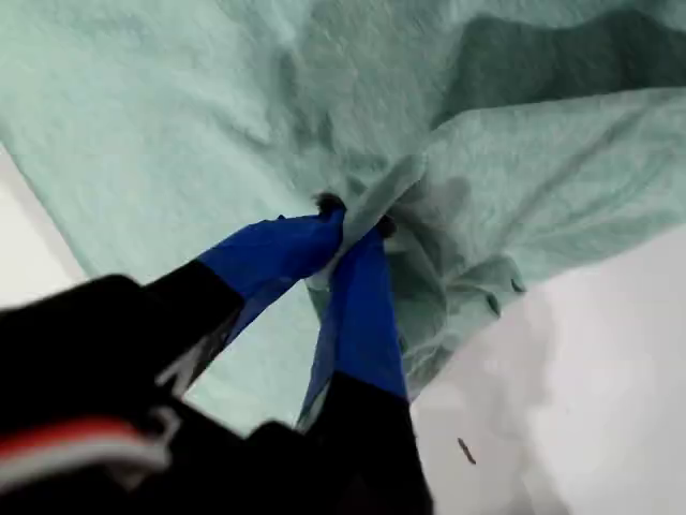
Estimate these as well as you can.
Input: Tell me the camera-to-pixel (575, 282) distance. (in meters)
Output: 0.210
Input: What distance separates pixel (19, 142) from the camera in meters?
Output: 0.286
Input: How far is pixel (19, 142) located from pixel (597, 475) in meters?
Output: 0.343
